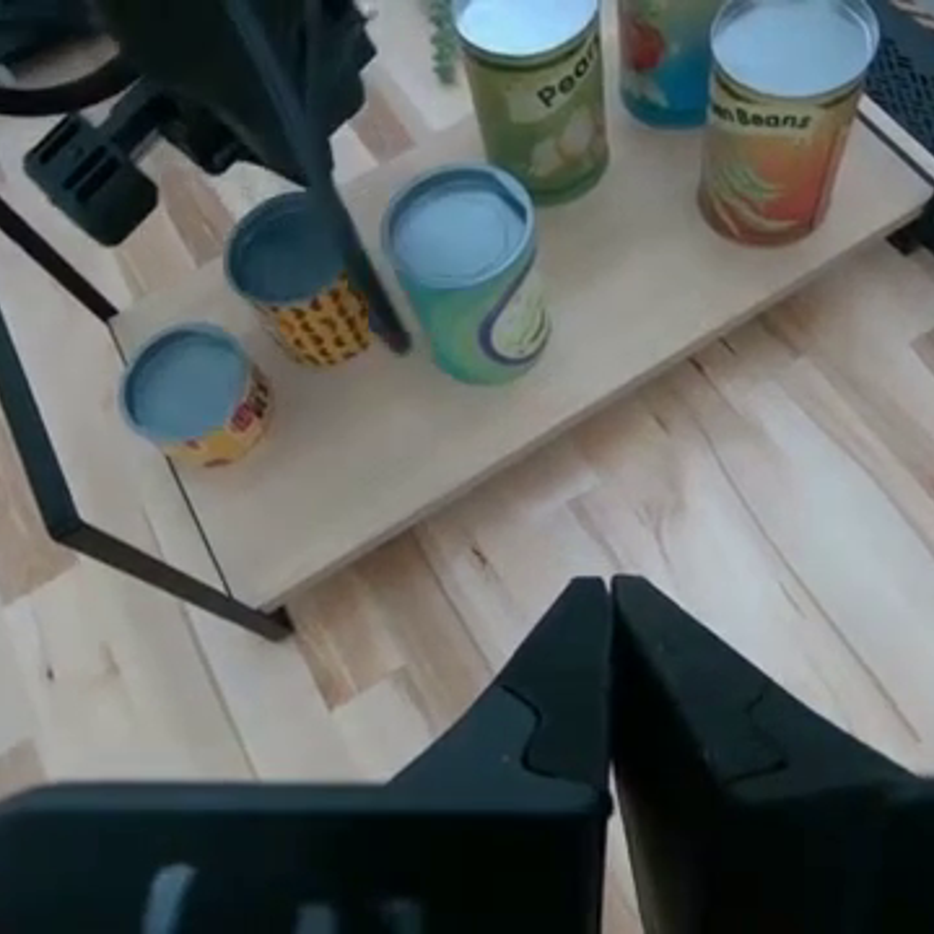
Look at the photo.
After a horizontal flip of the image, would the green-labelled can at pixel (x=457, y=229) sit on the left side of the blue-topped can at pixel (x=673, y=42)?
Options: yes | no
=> no
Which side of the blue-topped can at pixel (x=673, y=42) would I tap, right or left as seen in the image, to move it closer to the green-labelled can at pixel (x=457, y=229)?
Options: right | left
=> right
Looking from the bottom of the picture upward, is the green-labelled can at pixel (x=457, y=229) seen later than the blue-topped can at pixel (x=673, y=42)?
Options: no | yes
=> no
